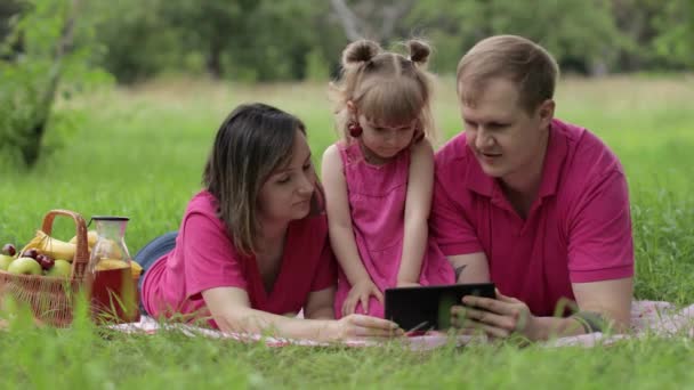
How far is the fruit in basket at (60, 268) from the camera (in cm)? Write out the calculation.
Edges: (46, 271), (72, 271)
Physical span ≈ 11.6 cm
Span in the image = 72 - 46 = 26 px
Focal length ≈ 1020 px
Distance = focal length · physical span / span in the image = 1020 · 11.6 / 26 = 455.1 cm
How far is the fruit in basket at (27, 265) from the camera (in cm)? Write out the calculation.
Edges: (7, 267), (42, 268)
Physical span ≈ 15.2 cm
Span in the image = √((42 - 7)² + (268 - 267)²) = 35 px
Distance = focal length · physical span / span in the image = 1020 · 15.2 / 35 = 443.0 cm
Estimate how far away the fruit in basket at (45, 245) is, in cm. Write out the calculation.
Edges: (26, 244), (75, 255)
Physical span ≈ 23.3 cm
Span in the image = √((75 - 26)² + (255 - 244)²) = 50 px
Distance = focal length · physical span / span in the image = 1020 · 23.3 / 50 = 475.3 cm
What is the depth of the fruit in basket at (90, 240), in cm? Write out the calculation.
Edges: (68, 241), (96, 241)
Physical span ≈ 13.7 cm
Span in the image = 96 - 68 = 28 px
Distance = focal length · physical span / span in the image = 1020 · 13.7 / 28 = 499.1 cm
